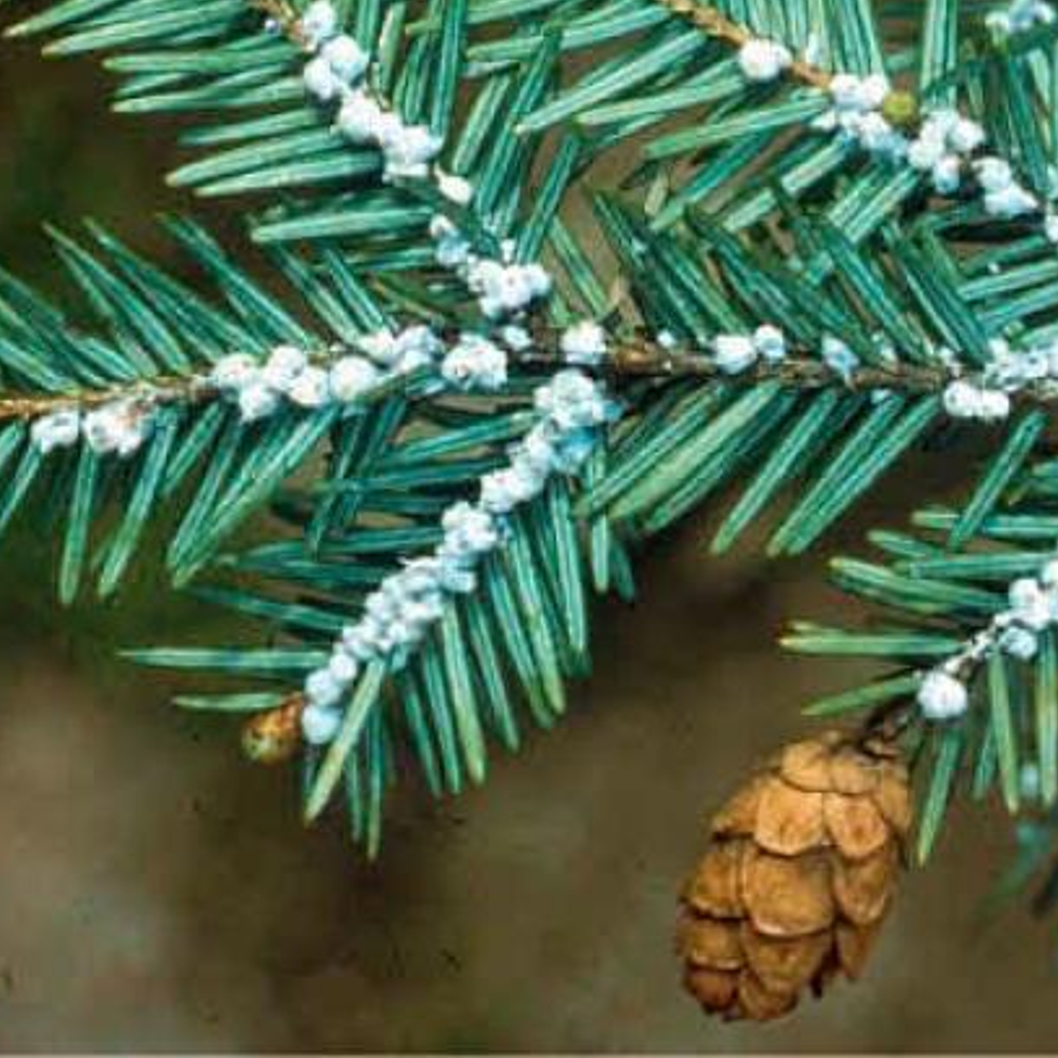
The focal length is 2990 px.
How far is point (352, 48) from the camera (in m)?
0.17
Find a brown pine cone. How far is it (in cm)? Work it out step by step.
Location: (794, 877)
Endpoints: (710, 1012), (877, 742)
Span in the image = √((877 - 710)² + (1012 - 742)²) = 317 px
Physical span ≈ 1.9 cm
Distance from the camera = focal length × physical span / span in the image = 2990 × 1.9 / 317 = 17.9 cm
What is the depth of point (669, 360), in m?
0.17
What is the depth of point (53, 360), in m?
0.17
